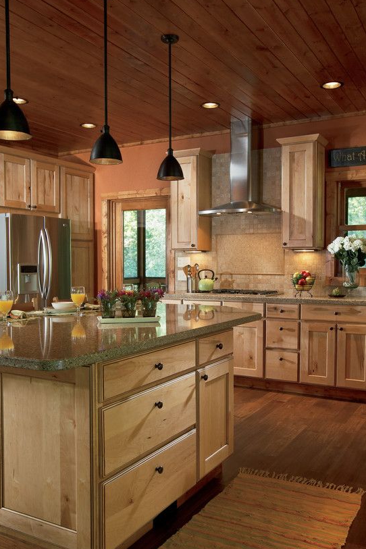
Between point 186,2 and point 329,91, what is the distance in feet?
6.60

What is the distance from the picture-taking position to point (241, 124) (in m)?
5.59

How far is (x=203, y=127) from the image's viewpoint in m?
5.86

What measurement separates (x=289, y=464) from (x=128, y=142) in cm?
462

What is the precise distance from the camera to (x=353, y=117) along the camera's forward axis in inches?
206

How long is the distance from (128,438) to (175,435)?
0.41 meters

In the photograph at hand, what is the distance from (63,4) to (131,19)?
43cm

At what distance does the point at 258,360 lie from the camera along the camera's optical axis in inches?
199

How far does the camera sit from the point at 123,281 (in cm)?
675

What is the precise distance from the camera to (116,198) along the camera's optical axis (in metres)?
6.68

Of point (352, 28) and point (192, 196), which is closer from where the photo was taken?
point (352, 28)

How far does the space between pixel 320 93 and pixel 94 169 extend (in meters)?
3.27

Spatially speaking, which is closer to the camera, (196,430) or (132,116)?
(196,430)

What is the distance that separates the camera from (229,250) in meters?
5.90

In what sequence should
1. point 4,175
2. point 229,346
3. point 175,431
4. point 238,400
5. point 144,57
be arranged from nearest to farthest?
1. point 175,431
2. point 229,346
3. point 144,57
4. point 238,400
5. point 4,175

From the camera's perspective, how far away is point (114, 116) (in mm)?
5491

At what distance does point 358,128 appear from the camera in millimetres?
5221

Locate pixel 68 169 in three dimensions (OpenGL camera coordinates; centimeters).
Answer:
(-143, 132, -650)

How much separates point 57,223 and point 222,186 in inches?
78.7

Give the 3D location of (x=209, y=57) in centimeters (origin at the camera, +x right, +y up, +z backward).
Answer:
(20, 164, -391)

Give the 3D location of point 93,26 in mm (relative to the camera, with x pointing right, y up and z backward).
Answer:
(-597, 1654, -3480)

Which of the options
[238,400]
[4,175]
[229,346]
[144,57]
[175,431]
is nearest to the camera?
[175,431]

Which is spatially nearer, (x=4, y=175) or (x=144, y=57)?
(x=144, y=57)
